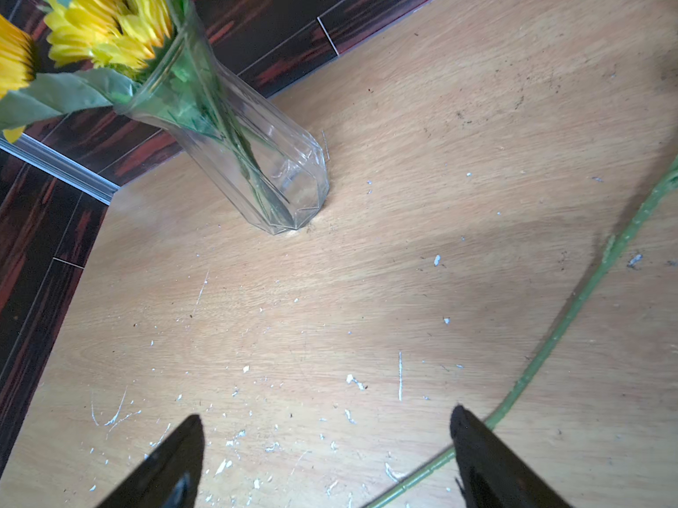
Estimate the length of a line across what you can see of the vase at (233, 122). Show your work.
Real span ≈ 17.6 cm
Endpoints: (159, 60), (324, 199)
Span in pixels = √((324 − 159)² + (199 − 60)²) = 216 px
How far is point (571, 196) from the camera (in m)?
0.20
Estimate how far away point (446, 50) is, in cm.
31.1
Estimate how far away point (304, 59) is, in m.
0.46
